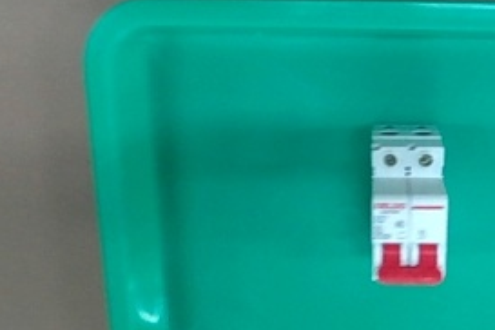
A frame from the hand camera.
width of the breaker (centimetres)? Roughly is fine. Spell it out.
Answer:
three centimetres
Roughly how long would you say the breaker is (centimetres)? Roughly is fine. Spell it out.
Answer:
seven centimetres
